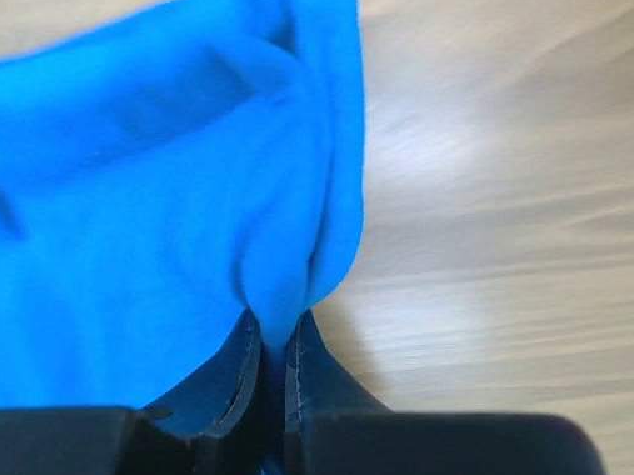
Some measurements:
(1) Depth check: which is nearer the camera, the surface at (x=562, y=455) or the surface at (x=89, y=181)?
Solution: Going with the surface at (x=562, y=455).
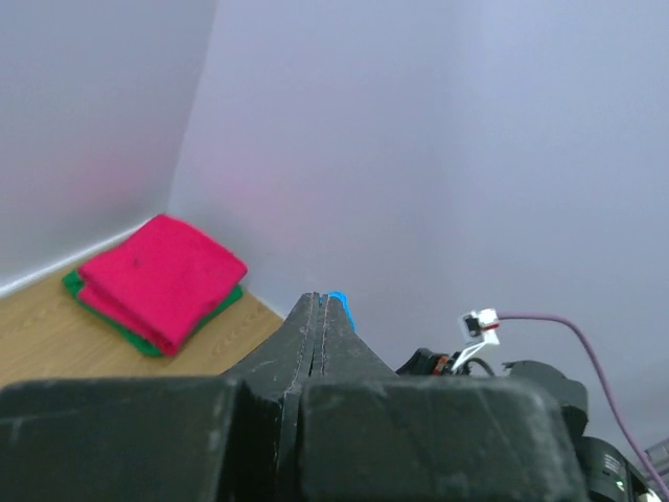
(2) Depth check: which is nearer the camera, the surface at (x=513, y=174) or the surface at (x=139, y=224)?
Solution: Going with the surface at (x=513, y=174).
